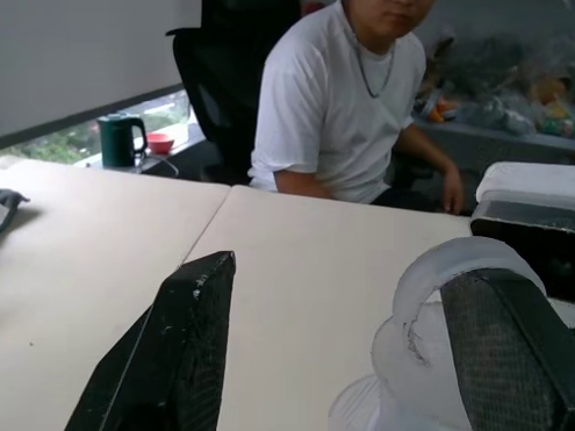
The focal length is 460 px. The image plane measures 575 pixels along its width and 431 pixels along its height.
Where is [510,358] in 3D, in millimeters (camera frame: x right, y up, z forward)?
(34, -22, 69)

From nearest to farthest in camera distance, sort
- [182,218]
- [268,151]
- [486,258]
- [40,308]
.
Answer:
[486,258], [40,308], [182,218], [268,151]

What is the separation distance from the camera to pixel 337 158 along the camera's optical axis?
101.5 cm

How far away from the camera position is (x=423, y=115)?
1.402m

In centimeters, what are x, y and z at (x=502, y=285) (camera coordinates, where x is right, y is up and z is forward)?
(3.7, -1.2, 7.7)

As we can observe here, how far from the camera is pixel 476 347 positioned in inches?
3.19

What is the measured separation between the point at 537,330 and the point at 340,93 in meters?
0.927

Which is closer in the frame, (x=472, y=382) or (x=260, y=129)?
(x=472, y=382)

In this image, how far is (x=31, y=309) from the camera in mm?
410

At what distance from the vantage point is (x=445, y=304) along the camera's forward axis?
0.320 feet

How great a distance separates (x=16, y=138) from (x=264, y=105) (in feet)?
1.744

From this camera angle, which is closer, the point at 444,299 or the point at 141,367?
the point at 141,367

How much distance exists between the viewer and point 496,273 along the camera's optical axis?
84 mm

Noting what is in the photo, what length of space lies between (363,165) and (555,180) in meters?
0.903

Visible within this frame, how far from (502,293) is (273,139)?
0.879m

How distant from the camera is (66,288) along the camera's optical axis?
441mm

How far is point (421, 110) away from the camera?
1400 mm

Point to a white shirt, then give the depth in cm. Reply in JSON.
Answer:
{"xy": [343, 103], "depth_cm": 96.0}
